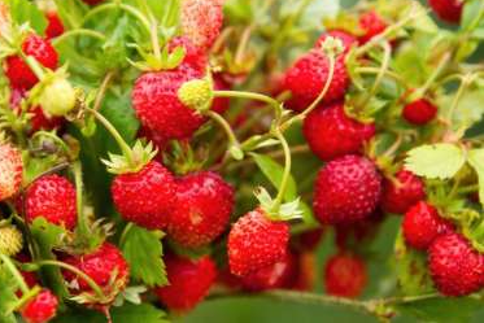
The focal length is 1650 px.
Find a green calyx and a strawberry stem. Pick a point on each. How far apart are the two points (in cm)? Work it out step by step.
Green calyx: at (130, 158), depth ~ 33.3 cm
Strawberry stem: at (77, 273), depth ~ 33.0 cm
Offset in the image plane ~ 2.5 cm
Depth offset = 33.3 - 33.0 = 0.3 cm
Distance = sqrt(offset in the image plane**2 + depth offset**2) = sqrt(2.5**2 + 0.3**2) = 2.5 cm
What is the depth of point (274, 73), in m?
0.407
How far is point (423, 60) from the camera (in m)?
0.383
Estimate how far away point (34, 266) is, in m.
0.333
